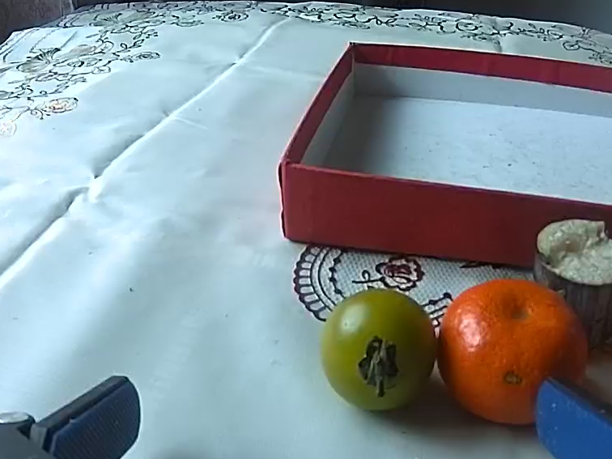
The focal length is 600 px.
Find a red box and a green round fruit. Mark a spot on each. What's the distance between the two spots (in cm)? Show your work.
Red box: pixel (427, 152), depth ≈ 31.2 cm
Green round fruit: pixel (377, 338), depth ≈ 15.8 cm
Gap in the image plane ≈ 7.9 cm
Depth gap = 31.2 − 15.8 = 15.4 cm
Distance = √(gap in the image plane² + depth gap²) = √(7.9² + 15.4²) = 17.3 cm
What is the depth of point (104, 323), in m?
0.197
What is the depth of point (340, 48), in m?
0.466
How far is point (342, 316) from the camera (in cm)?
16.6
